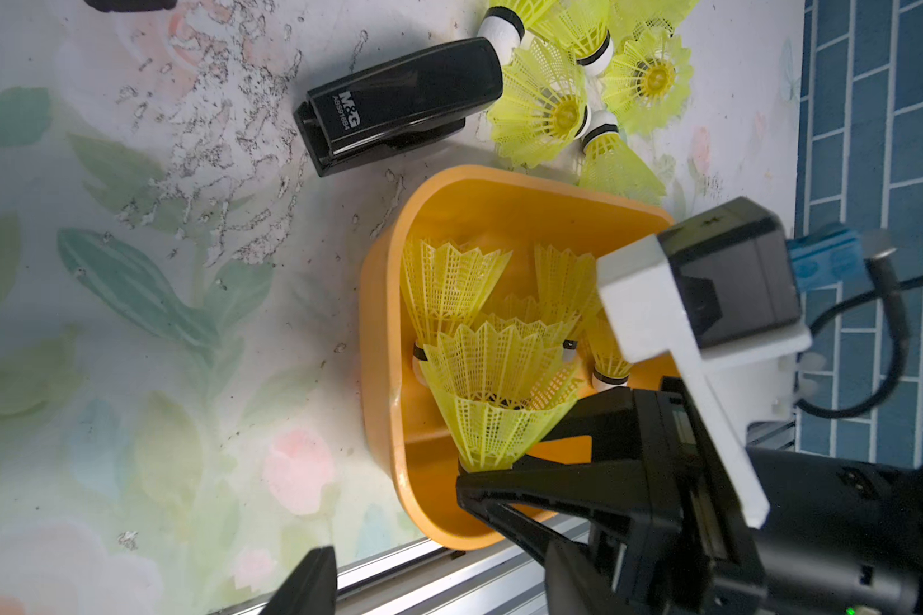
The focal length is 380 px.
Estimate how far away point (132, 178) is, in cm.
15.4
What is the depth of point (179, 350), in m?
0.166
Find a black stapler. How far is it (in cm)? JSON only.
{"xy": [402, 104], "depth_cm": 17.5}
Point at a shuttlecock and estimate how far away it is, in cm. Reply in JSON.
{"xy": [540, 113], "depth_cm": 24.0}
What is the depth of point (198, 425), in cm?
17.1
